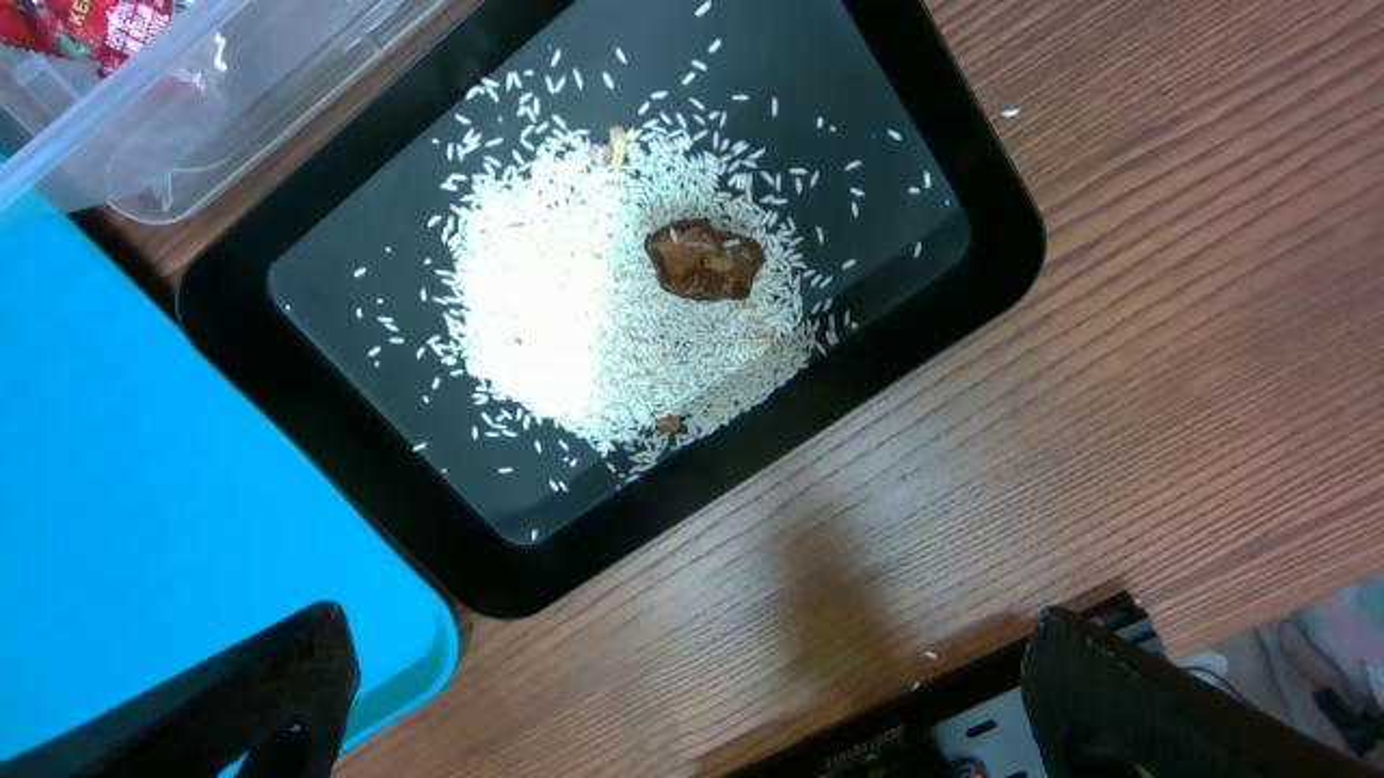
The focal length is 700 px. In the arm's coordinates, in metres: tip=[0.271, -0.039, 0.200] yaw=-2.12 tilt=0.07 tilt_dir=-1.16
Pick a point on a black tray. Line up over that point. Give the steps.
Black tray: at (507, 575)
Going straight down, the gripper lands at: (668, 299)
Gap right in the image ≈ -0.075 m
Gap up in the image ≈ -0.133 m
Image right, in the arm's axes = (cos(yaw), sin(yaw)) = (cos(-2.12), sin(-2.12)) = (-0.522, -0.853)
Image up, in the arm's axes = (-sin(yaw), cos(yaw)) = (0.853, -0.522)
Move = gap right × image right + gap up × image up = -0.075 × (-0.522, -0.853) + (-0.133) × (0.853, -0.522) = (-0.074, 0.133) m
Target = tip + move = (0.271, -0.039) + (-0.074, 0.133) = (0.197, 0.094) m
Distance to move = √((-0.074)² + 0.133²) = 0.152 m
Lined up to begin with (within 0.02 m)? 0.152 ≥ 0.02, so no
